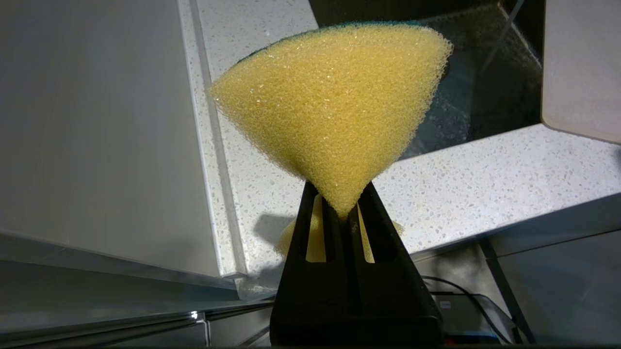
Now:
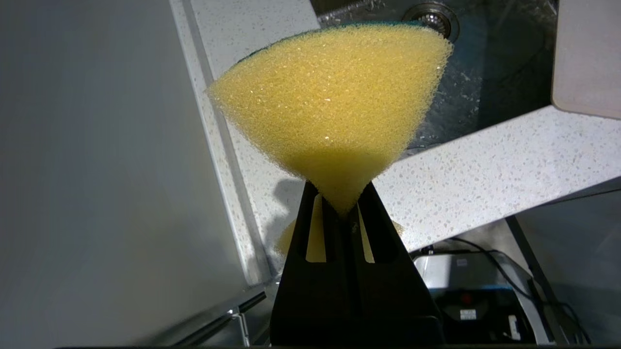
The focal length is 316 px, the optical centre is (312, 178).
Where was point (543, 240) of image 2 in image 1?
[526, 287]
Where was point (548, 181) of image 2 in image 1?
[541, 194]
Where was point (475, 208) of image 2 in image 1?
[468, 216]
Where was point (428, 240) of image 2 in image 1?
[419, 245]
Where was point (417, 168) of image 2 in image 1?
[410, 172]
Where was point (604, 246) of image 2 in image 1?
[589, 294]
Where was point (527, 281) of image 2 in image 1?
[512, 329]
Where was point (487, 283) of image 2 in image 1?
[471, 329]
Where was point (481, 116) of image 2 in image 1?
hidden
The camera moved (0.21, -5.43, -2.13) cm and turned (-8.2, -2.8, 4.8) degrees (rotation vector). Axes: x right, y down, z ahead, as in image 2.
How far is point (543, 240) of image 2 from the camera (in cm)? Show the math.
In image 1: (526, 287)
Lens distortion: small
With the camera's turn undone = (526, 287) rotated by (8.2, 2.8, -4.8) degrees = (548, 223)
Shift in y = 223 − 240 = -17 px
Pixels from centre = 223 − 178 = 45 px
Depth = (focal length × move down − pixels from centre × move ahead) ÷ shift = (316 × (-5.43) − 45 × (-2.13)) ÷ (-17) = (-1715.88 − (-95.85)) ÷ (-17) = -1620.03 ÷ (-17) = 95.3 cm
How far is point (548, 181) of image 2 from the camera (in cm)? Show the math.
In image 1: (541, 194)
Lens distortion: small
With the camera's turn undone = (541, 194) rotated by (8.2, 2.8, -4.8) degrees = (566, 128)
Shift in y = 128 − 181 = -53 px
Pixels from centre = 128 − 178 = -50 px
Depth = (focal length × move down − pixels from centre × move ahead) ÷ shift = (316 × (-5.43) − (-50) × (-2.13)) ÷ (-53) = (-1715.88 − 106.5) ÷ (-53) = -1822.38 ÷ (-53) = 34.4 cm
